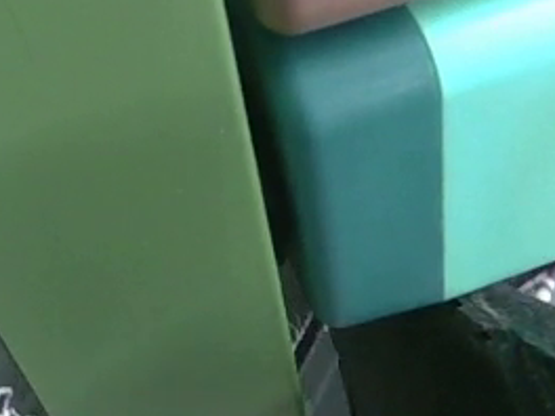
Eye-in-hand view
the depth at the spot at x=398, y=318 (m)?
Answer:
Approximately 0.121 metres
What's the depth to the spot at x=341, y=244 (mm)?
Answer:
Approximately 93 millimetres
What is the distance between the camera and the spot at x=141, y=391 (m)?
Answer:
Approximately 0.102 metres
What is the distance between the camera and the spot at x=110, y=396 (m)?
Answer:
Approximately 0.101 metres
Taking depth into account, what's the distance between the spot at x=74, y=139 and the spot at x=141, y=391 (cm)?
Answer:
Approximately 3.8 centimetres
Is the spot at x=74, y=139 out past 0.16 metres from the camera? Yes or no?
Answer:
No
